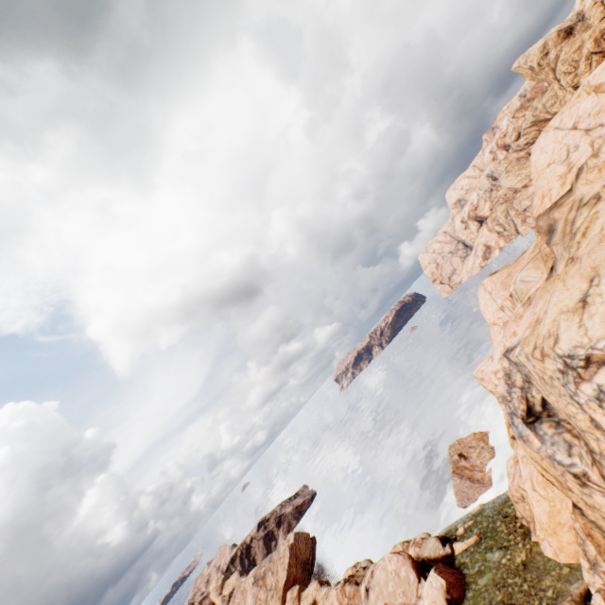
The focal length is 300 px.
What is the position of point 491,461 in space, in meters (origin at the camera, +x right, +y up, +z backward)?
(29.38, -24.81, -47.12)

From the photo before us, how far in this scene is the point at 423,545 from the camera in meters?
40.4

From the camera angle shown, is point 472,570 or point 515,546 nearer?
point 515,546

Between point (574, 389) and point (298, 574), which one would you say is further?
point (298, 574)

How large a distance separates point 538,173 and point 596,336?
3093 centimetres

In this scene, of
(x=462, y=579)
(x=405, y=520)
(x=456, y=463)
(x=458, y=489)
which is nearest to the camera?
(x=462, y=579)

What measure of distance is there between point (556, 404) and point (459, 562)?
1293 inches

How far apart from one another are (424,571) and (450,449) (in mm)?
24350

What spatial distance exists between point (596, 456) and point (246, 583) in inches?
3558

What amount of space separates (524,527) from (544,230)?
98.6 feet

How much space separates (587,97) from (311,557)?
302ft

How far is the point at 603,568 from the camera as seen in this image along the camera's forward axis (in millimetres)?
19250

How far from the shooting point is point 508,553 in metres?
30.0

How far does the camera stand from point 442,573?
32.5 m

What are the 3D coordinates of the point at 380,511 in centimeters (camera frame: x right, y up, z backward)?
(1627, -4369, -6312)

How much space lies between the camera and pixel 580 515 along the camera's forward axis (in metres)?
20.0

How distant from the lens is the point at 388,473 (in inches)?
2862

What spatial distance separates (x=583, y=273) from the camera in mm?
12852

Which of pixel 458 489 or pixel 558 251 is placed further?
pixel 458 489

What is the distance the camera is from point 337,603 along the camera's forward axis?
3666 cm

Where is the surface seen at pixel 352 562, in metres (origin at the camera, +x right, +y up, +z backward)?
(9.53, -50.02, -58.09)

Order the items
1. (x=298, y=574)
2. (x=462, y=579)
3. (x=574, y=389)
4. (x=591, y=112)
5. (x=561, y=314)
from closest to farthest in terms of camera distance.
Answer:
(x=574, y=389) → (x=561, y=314) → (x=591, y=112) → (x=462, y=579) → (x=298, y=574)

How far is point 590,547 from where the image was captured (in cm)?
1975
